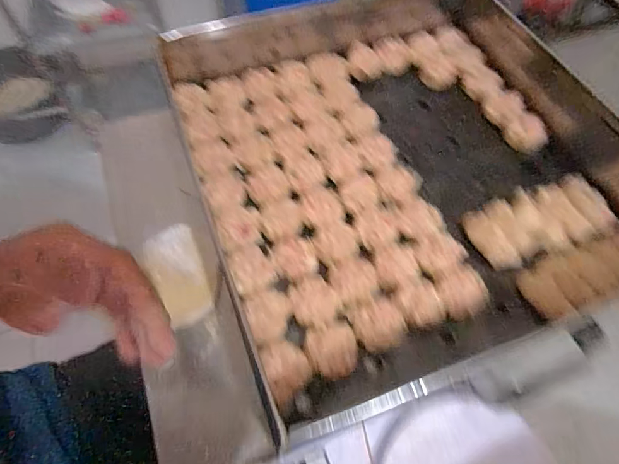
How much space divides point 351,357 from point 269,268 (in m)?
0.105

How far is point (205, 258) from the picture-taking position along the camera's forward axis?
367 millimetres

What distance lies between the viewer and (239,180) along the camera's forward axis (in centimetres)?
39.0

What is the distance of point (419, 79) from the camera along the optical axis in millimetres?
496

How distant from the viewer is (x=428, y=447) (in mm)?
277

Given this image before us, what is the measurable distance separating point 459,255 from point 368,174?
12.5 cm

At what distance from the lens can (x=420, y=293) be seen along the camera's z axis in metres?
0.342

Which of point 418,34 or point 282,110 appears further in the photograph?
point 418,34

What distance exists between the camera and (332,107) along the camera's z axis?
44.9cm

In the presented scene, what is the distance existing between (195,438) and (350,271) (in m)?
0.191

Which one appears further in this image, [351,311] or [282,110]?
[282,110]

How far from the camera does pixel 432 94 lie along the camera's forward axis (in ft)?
1.618

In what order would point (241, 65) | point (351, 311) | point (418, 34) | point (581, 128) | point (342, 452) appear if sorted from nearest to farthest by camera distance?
point (342, 452), point (351, 311), point (581, 128), point (241, 65), point (418, 34)

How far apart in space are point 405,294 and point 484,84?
311 millimetres

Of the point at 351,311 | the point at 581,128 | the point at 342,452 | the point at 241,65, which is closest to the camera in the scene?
the point at 342,452

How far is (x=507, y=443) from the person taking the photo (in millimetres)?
275

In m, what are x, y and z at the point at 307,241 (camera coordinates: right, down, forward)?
(-0.002, 0.009, 0.365)

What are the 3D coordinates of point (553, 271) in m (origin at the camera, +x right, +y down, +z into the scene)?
(0.236, 0.038, 0.366)

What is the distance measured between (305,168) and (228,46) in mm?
175

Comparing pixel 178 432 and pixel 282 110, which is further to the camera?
pixel 282 110

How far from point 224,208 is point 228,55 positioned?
0.682ft

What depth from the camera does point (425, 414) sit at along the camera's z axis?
28.7 centimetres

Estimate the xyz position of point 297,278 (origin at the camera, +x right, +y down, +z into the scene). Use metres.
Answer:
(-0.011, 0.043, 0.344)
